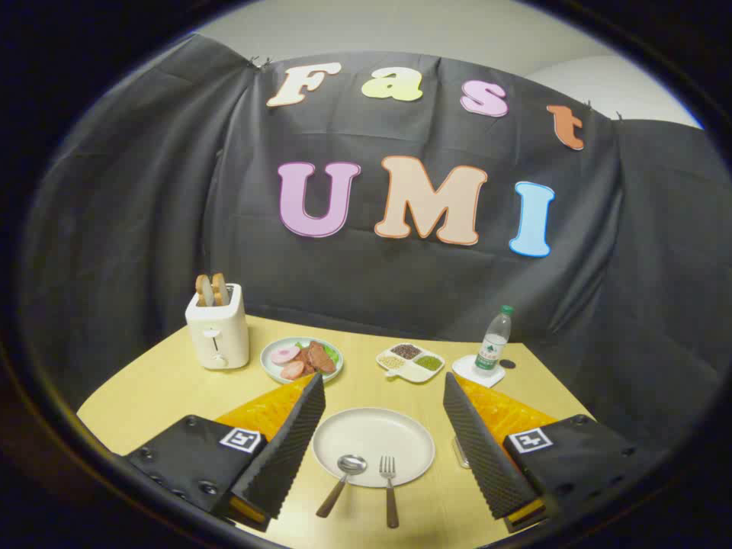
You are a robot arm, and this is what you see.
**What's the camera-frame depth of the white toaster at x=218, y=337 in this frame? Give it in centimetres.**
Roughly 44.9 centimetres.

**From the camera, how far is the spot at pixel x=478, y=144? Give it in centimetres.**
75.5 centimetres.

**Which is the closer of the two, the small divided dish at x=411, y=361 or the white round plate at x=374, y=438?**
The white round plate is nearer.

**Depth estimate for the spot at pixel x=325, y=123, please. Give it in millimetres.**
Somewhere near 787 millimetres.

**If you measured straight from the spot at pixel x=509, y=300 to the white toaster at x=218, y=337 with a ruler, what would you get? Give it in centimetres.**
That's roughly 94.5 centimetres.

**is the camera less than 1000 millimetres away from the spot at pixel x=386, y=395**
yep

